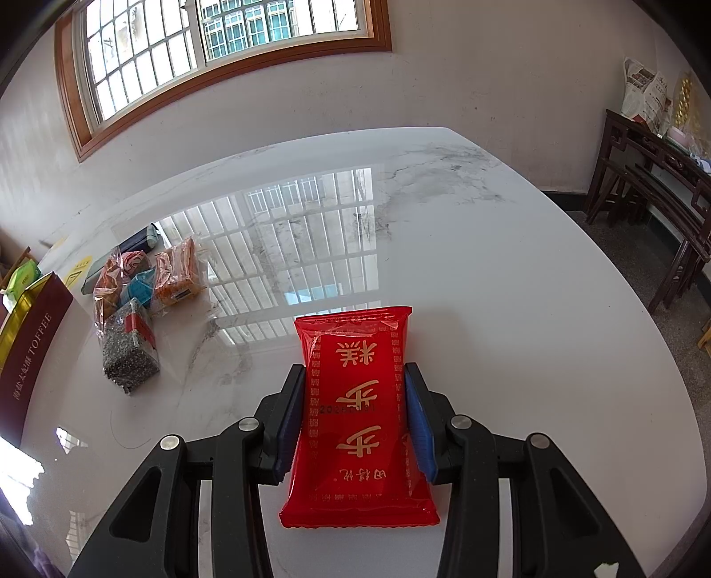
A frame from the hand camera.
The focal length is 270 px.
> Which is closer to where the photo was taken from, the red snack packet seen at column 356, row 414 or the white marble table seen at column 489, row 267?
the red snack packet
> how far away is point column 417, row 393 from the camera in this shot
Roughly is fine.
9 cm
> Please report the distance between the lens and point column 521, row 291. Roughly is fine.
16 cm
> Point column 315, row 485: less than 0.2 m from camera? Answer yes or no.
yes
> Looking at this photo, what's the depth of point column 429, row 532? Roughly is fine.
8 cm
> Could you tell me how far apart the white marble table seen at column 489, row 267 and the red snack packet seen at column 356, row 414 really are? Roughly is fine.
14 cm
